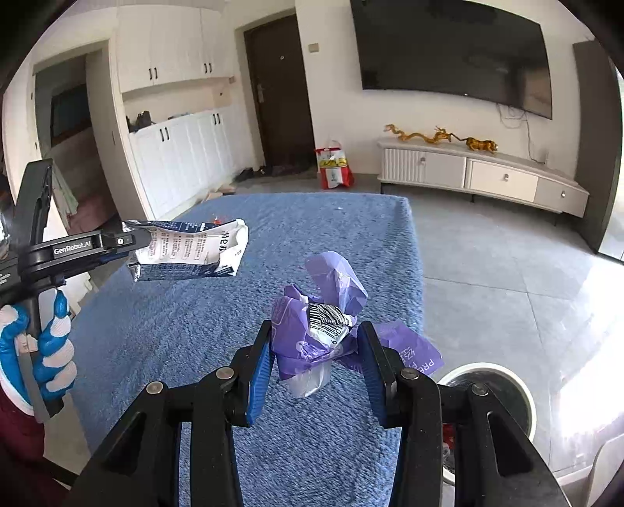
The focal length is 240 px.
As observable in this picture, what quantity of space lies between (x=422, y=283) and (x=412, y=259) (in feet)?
0.135

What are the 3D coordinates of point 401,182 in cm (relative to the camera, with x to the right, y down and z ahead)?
(60.2, -59.0, 157.0)

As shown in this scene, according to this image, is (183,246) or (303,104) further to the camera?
(303,104)

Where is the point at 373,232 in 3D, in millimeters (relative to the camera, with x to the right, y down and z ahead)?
(93, -55, 387)

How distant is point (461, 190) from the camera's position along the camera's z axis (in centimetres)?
141.4

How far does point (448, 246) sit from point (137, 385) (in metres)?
1.293

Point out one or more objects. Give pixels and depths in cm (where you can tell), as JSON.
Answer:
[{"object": "crumpled purple wrapper", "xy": [327, 312], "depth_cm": 11.0}, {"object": "round white bin", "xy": [495, 394]}]

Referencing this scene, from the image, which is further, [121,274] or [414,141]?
[414,141]

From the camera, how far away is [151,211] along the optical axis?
5.742 ft

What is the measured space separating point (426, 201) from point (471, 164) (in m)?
0.437

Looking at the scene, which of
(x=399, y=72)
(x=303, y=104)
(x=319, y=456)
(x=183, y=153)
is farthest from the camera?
(x=303, y=104)

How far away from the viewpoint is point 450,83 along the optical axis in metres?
1.148

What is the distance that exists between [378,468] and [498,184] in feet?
5.903

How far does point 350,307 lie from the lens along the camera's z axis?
0.118m

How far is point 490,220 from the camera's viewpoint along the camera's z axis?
4.207 ft

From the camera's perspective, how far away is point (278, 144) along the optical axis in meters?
2.696

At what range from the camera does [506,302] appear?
760mm

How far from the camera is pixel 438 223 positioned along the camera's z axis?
1.312 metres
